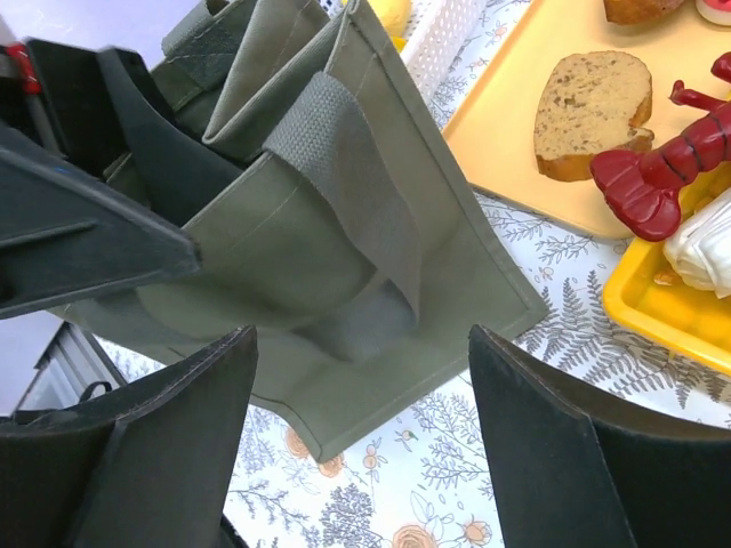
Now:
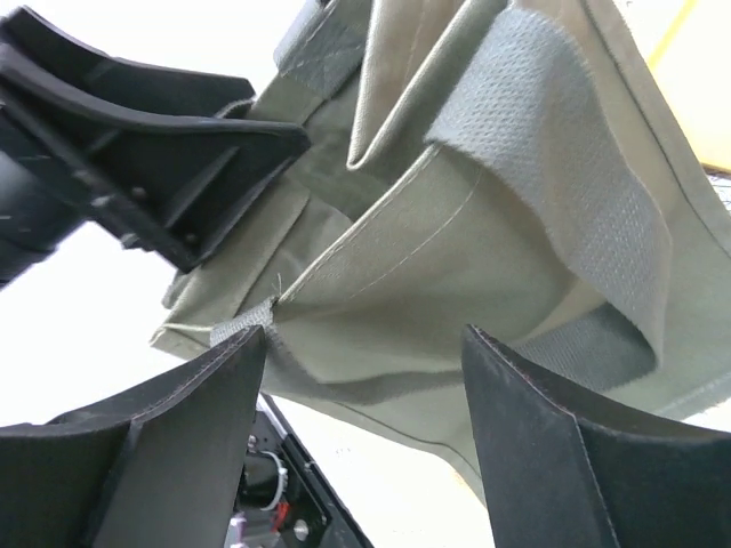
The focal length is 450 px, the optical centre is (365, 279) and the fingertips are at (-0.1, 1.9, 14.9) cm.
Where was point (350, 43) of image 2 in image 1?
[231, 49]
